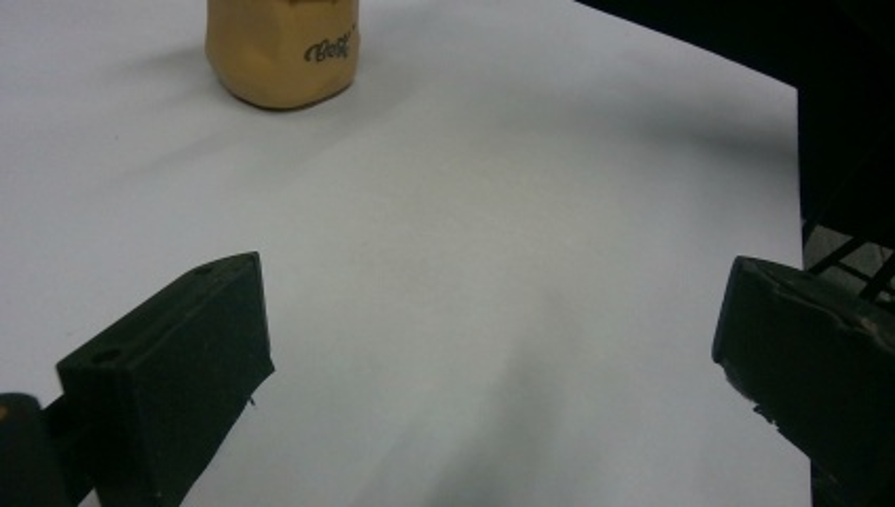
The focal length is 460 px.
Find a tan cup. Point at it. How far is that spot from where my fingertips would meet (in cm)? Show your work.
Where the fingertips would meet: pixel (486, 284), depth ≈ 11.4 cm
Tan cup: pixel (281, 43), depth ≈ 22.8 cm
Ahead = object depth − fingertip depth = 22.8 − 11.4 = 11.4 cm
Right of the fingertips ≈ -9.2 cm
Down from the fingertips ≈ -11.3 cm
Straight-line distance = √(ahead² + right² + down²) = √(11.4² + (-9.2)² + (-11.3)²) = 18.5 cm
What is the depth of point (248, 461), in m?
0.134
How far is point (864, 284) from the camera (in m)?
0.965
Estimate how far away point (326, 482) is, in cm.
13.4
